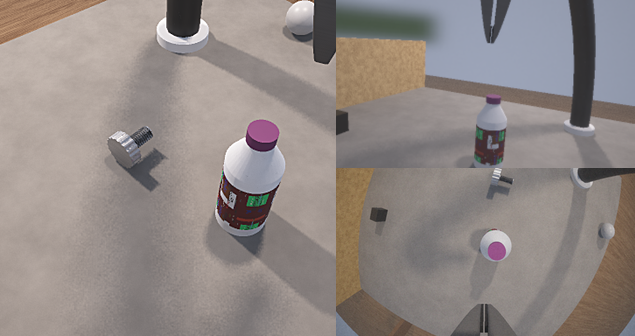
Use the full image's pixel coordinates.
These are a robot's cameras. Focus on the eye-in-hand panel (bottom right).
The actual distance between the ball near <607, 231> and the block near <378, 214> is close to 75.4 centimeters.
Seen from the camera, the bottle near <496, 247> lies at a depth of 20.4 centimeters.
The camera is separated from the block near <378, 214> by 30.1 centimeters.
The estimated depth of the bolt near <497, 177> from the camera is 26.9 centimeters.
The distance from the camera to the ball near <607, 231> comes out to 28.0 centimeters.
